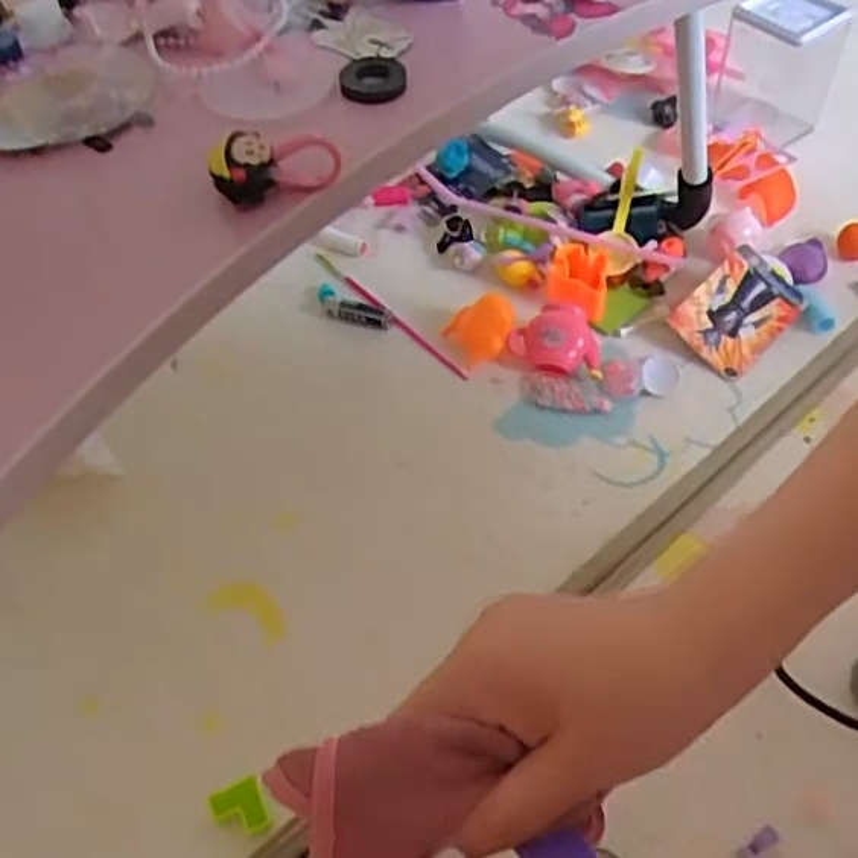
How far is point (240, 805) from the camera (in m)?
0.41
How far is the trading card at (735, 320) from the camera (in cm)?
59.6
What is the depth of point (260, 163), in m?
0.28
